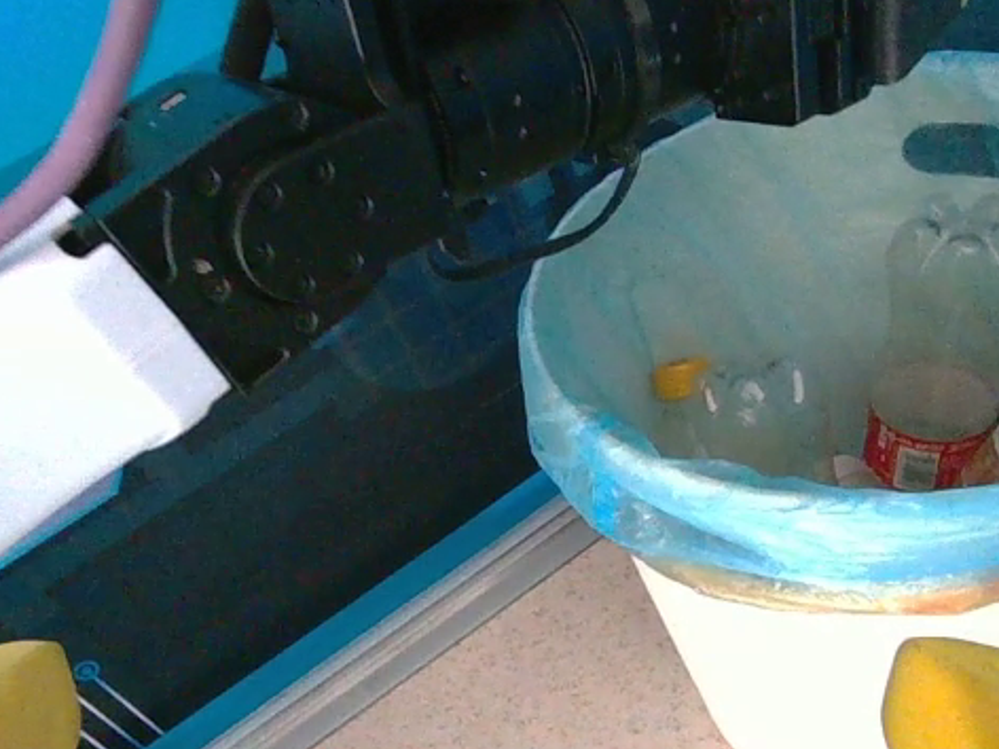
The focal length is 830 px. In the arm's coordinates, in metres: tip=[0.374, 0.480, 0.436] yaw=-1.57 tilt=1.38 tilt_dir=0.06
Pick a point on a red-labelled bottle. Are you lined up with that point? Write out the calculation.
Red-labelled bottle: pixel (928, 434)
Where the gripper would land if it went straight down: below the image
Gap right in the image ≈ 0.163 m
Gap up in the image ≈ 0.278 m
Image right, in the arm's axes = (cos(yaw), sin(yaw)) = (cos(-1.57), sin(-1.57)) = (0.001, -1.000)
Image up, in the arm's axes = (-sin(yaw), cos(yaw)) = (1.000, 0.001)
Move = gap right · image right + gap up · image up = 0.163 · (0.001, -1.000) + 0.278 · (1.000, 0.001) = (0.278, -0.163) m
New position = tip + move = (0.374, 0.480) + (0.278, -0.163) = (0.652, 0.317) m
Distance to move = √(0.278² + (-0.163)²) = 0.322 m
Lined up (within 0.02 m)? 0.322 ≥ 0.02, so no
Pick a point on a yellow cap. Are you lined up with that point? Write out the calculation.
Yellow cap: pixel (678, 379)
Where the gripper would land if it went straight down: below the image
Gap right in the image ≈ 0.043 m
Gap up in the image ≈ 0.292 m
Image right, in the arm's axes = (cos(yaw), sin(yaw)) = (cos(-1.57), sin(-1.57)) = (0.001, -1.000)
Image up, in the arm's axes = (-sin(yaw), cos(yaw)) = (1.000, 0.001)
Move = gap right · image right + gap up · image up = 0.043 · (0.001, -1.000) + 0.292 · (1.000, 0.001) = (0.292, -0.043) m
New position = tip + move = (0.374, 0.480) + (0.292, -0.043) = (0.666, 0.437) m
Distance to move = √(0.292² + (-0.043)²) = 0.295 m
Lined up (within 0.02 m)? 0.295 ≥ 0.02, so no
